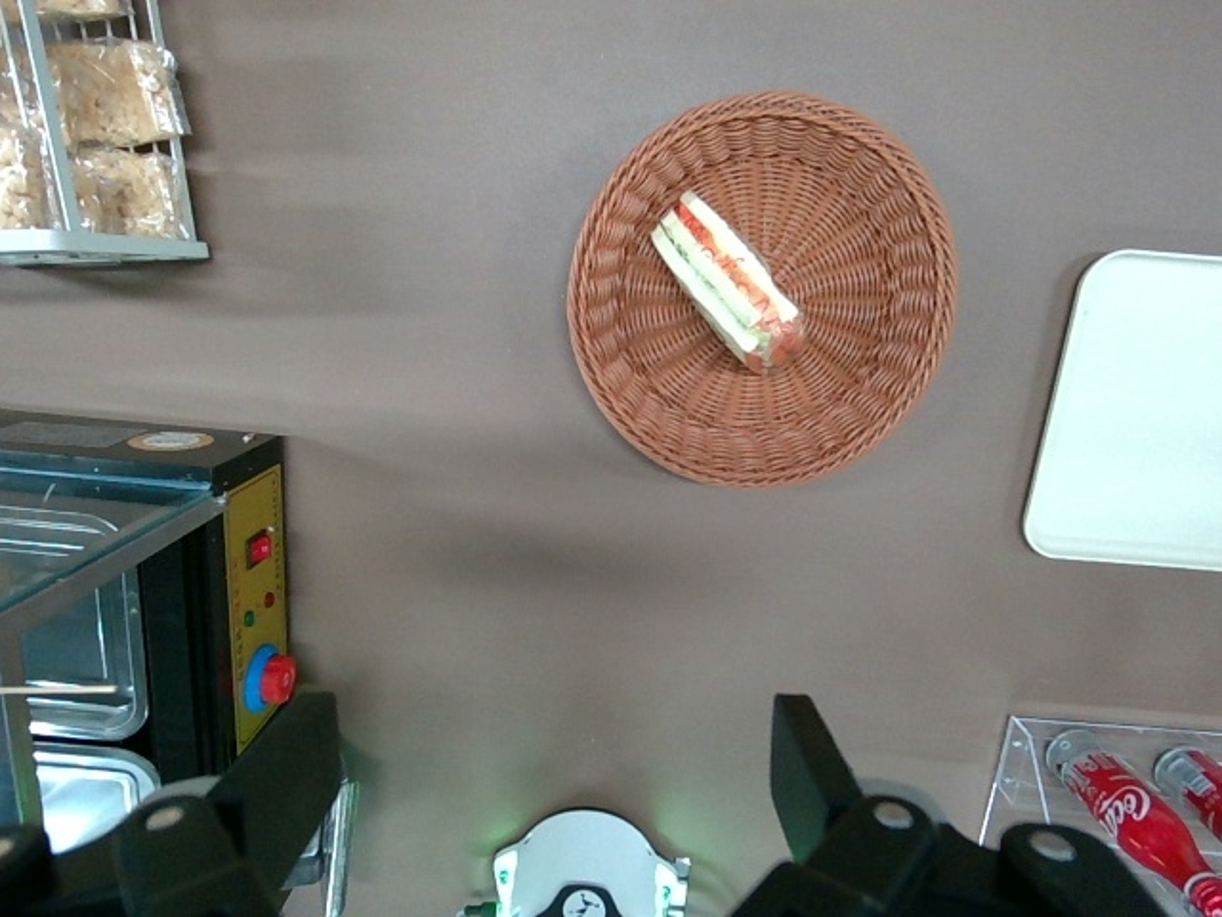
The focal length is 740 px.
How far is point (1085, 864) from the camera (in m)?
0.091
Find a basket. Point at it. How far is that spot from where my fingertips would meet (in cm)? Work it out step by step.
Where the fingertips would meet: at (561, 705), depth ~ 16.3 cm
Basket: at (837, 209), depth ~ 58.3 cm
Ahead = object depth - fingertip depth = 58.3 - 16.3 = 42.0 cm
Right of the fingertips ~ 18.7 cm
Down from the fingertips ~ -25.7 cm
Straight-line distance = sqrt(ahead**2 + right**2 + down**2) = sqrt(42.0**2 + 18.7**2 + (-25.7)**2) = 52.7 cm
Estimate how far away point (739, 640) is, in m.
0.699
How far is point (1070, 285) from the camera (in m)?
0.607
